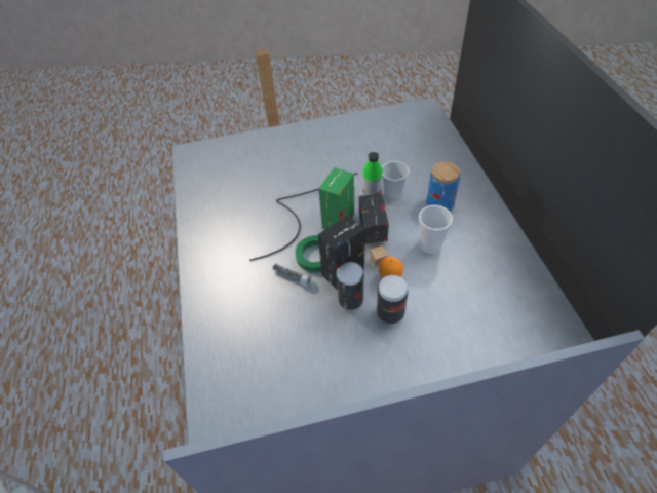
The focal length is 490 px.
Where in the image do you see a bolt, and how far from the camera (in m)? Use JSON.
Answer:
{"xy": [293, 274], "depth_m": 1.294}

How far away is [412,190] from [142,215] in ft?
5.99

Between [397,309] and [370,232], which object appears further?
[370,232]

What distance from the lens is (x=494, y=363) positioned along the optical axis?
3.724 feet

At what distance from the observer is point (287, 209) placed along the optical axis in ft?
4.83

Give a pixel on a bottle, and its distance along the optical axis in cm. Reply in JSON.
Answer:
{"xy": [373, 175], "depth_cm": 136.9}

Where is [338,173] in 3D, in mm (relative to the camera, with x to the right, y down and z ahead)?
(26, -199, 1327)

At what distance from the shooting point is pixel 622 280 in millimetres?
1137

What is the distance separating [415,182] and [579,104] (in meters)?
0.51

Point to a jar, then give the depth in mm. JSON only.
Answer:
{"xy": [443, 185], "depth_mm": 1347}

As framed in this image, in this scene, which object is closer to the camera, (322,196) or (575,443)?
(322,196)

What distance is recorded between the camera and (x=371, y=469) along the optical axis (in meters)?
1.29

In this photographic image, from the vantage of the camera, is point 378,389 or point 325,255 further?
point 325,255

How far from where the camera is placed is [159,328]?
2.30 meters

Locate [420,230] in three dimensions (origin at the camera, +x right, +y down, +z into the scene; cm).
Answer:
(24.4, -4.2, 129.8)

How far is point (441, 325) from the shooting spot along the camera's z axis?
120.4 centimetres

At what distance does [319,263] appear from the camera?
4.302 ft

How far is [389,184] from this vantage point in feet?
4.68

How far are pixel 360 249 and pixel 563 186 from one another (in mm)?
562

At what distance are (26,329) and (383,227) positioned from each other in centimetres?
193.2
